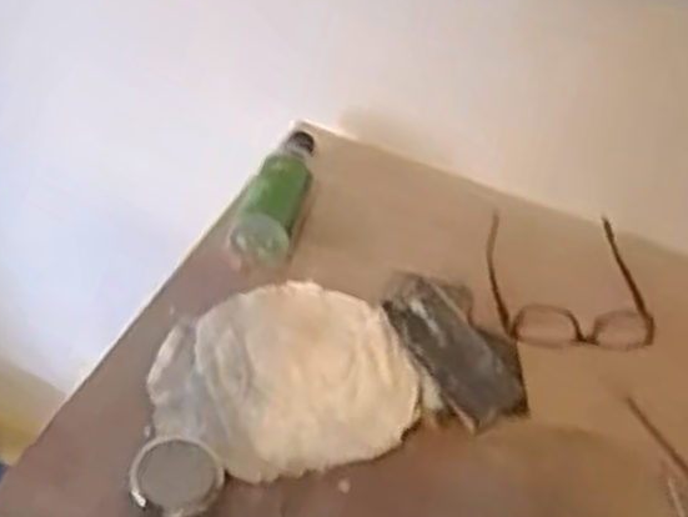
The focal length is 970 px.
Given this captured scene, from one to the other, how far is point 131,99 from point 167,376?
0.426 metres

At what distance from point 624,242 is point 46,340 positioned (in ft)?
2.423

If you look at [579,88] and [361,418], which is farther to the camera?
[579,88]

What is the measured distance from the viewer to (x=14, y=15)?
3.382 feet

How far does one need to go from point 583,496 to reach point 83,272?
0.705m

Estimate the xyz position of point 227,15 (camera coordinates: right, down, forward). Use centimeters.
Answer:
(-12.0, -25.3, 99.4)

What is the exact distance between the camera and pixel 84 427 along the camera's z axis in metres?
0.769

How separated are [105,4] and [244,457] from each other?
522 millimetres

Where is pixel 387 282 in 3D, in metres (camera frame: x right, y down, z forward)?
(0.040, 0.022, 0.913)

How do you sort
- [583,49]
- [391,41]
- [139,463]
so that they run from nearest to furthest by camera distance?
[139,463] → [583,49] → [391,41]

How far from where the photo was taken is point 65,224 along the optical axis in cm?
119.8

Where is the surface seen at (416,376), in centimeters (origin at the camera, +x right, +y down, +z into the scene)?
(5.8, 9.5, 80.6)

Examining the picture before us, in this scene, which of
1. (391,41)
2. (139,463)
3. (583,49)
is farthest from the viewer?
(391,41)

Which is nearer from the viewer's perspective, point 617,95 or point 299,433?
point 299,433

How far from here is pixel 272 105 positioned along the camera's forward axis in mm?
1055

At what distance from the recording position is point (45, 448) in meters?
0.751

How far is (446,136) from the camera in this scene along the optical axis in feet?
3.312

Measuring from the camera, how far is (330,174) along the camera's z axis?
3.535 feet

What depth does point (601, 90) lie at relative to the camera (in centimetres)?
88.0

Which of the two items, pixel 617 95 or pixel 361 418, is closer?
pixel 361 418

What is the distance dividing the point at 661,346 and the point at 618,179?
165 mm

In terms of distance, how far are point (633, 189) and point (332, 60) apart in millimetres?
322

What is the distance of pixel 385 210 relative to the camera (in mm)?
1071
